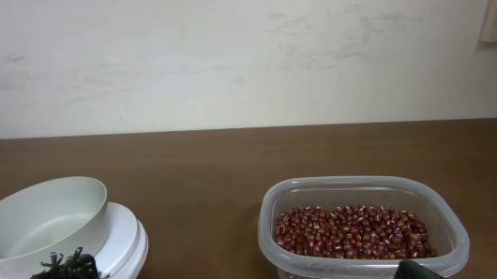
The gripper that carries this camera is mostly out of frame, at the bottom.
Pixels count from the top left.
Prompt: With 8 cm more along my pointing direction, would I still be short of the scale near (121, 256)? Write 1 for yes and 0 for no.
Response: 1

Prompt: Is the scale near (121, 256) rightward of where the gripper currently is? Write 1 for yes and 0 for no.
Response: 0

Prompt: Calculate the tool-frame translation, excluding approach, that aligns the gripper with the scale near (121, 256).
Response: 12.4 cm left / 13.3 cm down

